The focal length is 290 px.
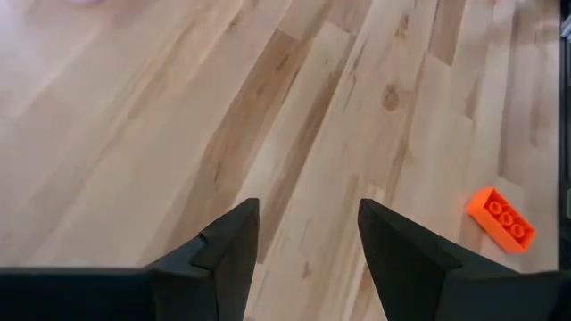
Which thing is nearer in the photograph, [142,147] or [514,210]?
[142,147]

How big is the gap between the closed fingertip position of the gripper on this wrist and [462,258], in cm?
5.4

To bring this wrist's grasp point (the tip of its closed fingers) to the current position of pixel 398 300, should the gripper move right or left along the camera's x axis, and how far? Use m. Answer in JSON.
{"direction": "right", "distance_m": 0.020}

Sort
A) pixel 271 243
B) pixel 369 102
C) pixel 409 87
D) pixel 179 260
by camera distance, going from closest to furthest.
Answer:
1. pixel 179 260
2. pixel 271 243
3. pixel 369 102
4. pixel 409 87

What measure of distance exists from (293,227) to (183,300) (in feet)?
0.69

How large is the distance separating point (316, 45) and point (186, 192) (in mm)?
209

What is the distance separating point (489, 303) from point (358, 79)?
0.30m

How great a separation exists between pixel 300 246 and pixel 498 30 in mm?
444

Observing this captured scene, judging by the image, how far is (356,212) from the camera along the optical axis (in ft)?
0.89

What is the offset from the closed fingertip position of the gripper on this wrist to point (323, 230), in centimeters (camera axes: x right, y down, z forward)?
(2.2, 4.1, 14.8)

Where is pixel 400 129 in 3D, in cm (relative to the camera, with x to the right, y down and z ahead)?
(12.4, -3.7, 31.7)

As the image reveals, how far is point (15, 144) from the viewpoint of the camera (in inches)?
8.29

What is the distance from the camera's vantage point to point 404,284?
7.4cm

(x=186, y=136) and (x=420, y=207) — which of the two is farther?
(x=420, y=207)

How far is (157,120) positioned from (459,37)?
0.41 metres

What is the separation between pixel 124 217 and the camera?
0.22 m

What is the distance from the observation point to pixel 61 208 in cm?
20.6

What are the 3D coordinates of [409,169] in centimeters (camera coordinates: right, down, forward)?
(12.8, 0.7, 30.4)

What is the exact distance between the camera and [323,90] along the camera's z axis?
0.30 meters

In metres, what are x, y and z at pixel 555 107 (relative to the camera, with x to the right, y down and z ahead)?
(0.382, -0.079, 0.408)

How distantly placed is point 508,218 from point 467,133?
106 millimetres

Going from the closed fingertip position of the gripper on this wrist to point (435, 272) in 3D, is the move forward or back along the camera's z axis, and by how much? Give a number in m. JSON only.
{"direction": "back", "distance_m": 0.048}

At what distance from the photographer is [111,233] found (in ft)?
0.69

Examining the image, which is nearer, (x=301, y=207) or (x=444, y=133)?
(x=301, y=207)

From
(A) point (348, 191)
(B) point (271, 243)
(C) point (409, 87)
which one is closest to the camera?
(B) point (271, 243)

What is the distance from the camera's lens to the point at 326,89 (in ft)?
1.00

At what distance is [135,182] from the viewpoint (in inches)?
8.89
